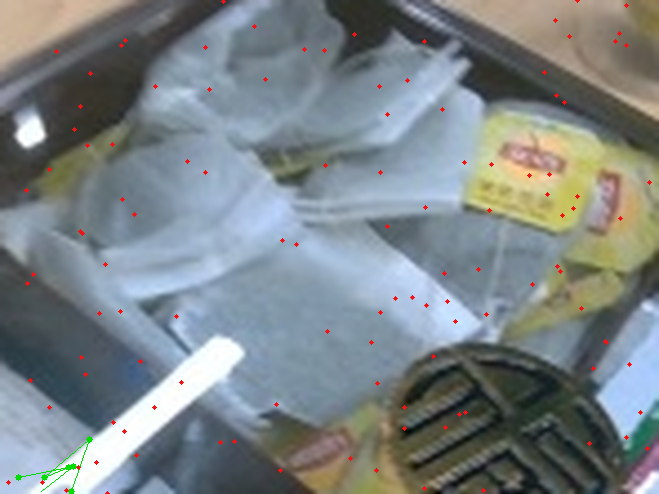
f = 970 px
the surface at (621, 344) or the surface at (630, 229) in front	the surface at (621, 344)
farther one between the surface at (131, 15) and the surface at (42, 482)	the surface at (131, 15)
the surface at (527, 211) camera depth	22 cm
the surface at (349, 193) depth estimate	21 cm
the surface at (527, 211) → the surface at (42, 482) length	12 cm
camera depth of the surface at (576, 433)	13 cm
